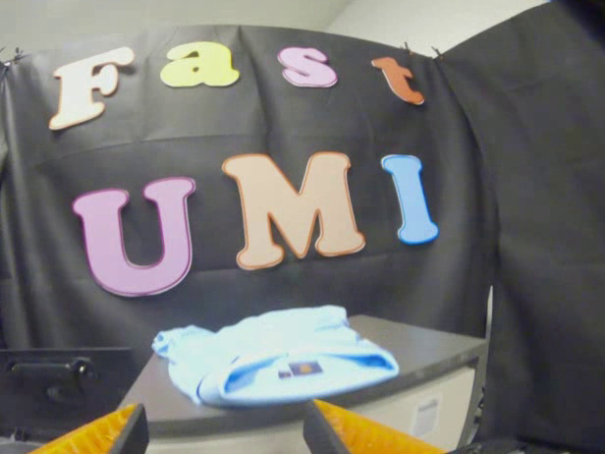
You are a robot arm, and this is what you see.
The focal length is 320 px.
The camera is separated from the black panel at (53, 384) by 14.3in.
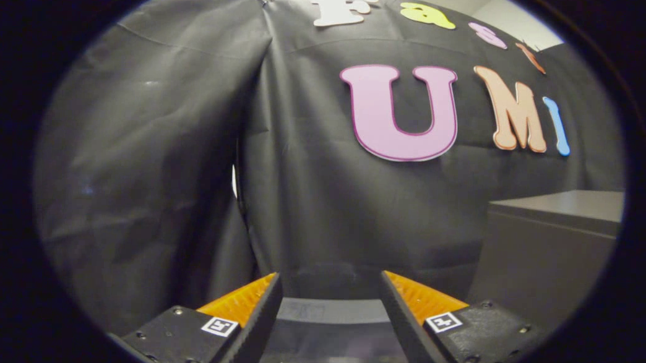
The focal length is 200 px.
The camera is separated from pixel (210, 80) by 12.1in.
